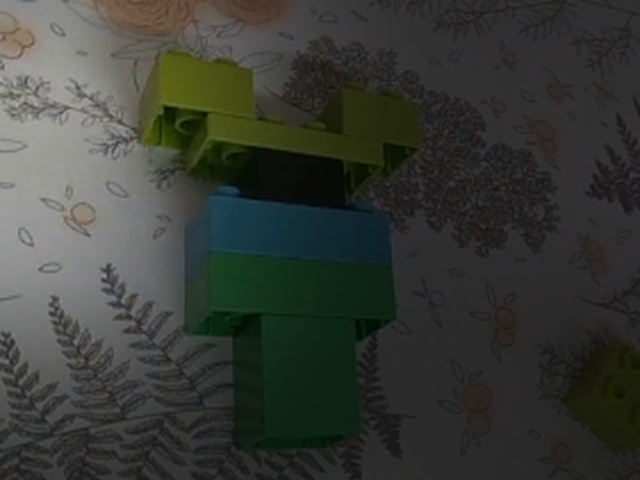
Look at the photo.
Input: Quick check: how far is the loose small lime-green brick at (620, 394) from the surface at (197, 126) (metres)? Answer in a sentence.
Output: As the crow flies, the loose small lime-green brick at (620, 394) to the surface at (197, 126) is 0.19 m.
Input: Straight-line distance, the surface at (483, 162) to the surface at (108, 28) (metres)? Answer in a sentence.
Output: A straight line from the surface at (483, 162) to the surface at (108, 28) would be 0.16 m long.
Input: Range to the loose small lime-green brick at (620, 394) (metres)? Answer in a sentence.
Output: Judging by eye, the loose small lime-green brick at (620, 394) is 0.34 m from the camera.
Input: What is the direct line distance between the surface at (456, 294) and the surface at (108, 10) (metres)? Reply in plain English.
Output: Straight-line distance, the surface at (456, 294) to the surface at (108, 10): 0.17 m.
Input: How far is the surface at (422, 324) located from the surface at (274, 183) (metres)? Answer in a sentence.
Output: The vector from the surface at (422, 324) to the surface at (274, 183) has a length of 0.08 m.
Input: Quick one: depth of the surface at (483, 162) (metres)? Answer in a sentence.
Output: The photo places the surface at (483, 162) at a depth of 0.38 m.
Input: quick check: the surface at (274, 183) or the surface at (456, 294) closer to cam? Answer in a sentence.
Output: Weighing the surface at (274, 183) against the surface at (456, 294) for camera distance, the nearer is the surface at (274, 183).
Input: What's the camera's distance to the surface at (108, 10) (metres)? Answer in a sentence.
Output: The range from the camera to the surface at (108, 10) is 0.34 m.
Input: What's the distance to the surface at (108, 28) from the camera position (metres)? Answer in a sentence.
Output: From the lens, the surface at (108, 28) is about 0.34 m away.
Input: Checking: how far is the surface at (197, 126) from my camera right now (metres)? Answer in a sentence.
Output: Judging by eye, the surface at (197, 126) is 0.32 m from the camera.
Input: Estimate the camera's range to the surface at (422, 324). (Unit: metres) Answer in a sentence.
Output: Relative to the camera, the surface at (422, 324) sits at a depth of 0.34 m.
